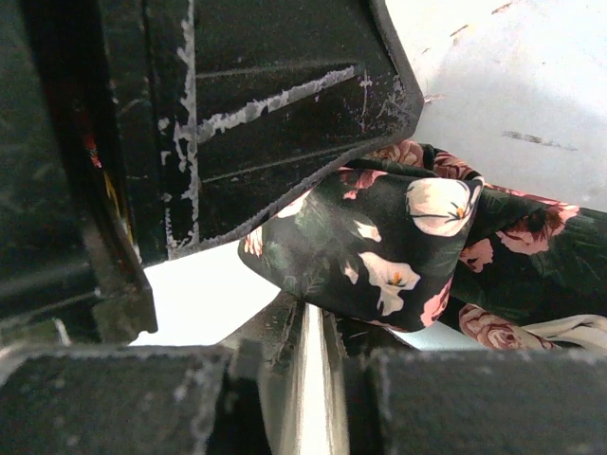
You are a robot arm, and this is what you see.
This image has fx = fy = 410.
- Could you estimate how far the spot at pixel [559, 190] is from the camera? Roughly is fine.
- about 99 mm
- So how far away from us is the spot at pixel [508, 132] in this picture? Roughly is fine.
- about 105 mm
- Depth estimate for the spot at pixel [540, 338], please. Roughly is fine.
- about 97 mm
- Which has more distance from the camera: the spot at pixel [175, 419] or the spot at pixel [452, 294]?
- the spot at pixel [452, 294]
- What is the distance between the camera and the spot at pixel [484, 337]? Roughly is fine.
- about 110 mm
